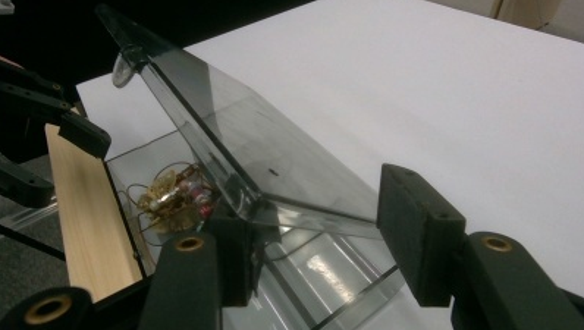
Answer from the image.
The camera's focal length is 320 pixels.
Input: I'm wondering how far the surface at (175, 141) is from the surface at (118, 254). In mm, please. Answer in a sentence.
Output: Between the surface at (118, 254) and the surface at (175, 141), the distance is 99 mm.
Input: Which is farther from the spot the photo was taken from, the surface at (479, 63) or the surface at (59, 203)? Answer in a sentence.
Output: Comparing the surface at (59, 203) and the surface at (479, 63), the more distant object is the surface at (479, 63).
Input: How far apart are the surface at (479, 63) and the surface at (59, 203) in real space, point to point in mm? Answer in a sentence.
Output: The surface at (479, 63) and the surface at (59, 203) sit about 453 mm from each other.
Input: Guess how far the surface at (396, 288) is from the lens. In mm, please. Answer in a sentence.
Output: From the look of it, the surface at (396, 288) is 178 mm from the camera.
